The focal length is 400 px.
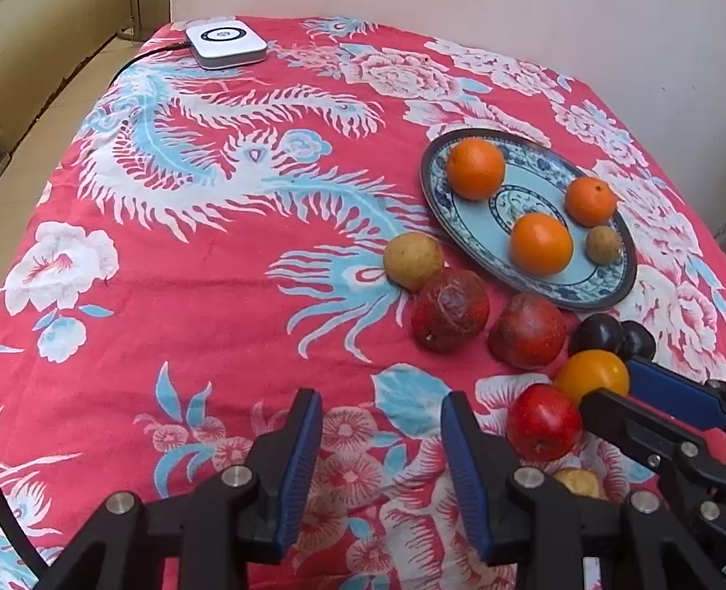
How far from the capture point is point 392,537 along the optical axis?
118 millimetres

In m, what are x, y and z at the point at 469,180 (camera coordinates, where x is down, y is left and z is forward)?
(-0.062, -0.057, 0.201)

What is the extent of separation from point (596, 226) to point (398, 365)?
0.494 ft

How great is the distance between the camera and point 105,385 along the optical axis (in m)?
0.13

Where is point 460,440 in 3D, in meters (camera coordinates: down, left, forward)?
(0.037, -0.025, 0.095)

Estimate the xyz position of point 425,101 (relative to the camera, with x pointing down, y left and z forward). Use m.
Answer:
(-0.156, -0.049, 0.290)

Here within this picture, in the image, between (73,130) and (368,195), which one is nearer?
(368,195)

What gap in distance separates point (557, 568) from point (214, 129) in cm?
26.8

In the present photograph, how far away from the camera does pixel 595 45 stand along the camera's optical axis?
401 mm

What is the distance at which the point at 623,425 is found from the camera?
0.12 metres

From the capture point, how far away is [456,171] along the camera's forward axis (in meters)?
0.20

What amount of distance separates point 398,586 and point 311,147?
0.23 metres

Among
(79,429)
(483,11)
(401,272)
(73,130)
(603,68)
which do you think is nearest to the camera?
(79,429)

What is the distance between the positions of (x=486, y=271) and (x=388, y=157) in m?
0.10

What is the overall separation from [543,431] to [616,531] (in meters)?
0.07

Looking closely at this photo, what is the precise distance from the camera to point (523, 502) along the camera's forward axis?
0.07m

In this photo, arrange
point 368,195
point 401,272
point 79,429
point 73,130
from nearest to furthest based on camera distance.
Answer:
point 79,429 → point 401,272 → point 368,195 → point 73,130

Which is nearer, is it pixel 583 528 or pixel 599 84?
pixel 583 528

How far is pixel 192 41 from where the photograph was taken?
278 millimetres

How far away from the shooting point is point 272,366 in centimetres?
14.8

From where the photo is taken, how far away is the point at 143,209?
18.1cm

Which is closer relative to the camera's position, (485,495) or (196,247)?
(485,495)

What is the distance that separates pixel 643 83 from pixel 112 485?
0.75 metres
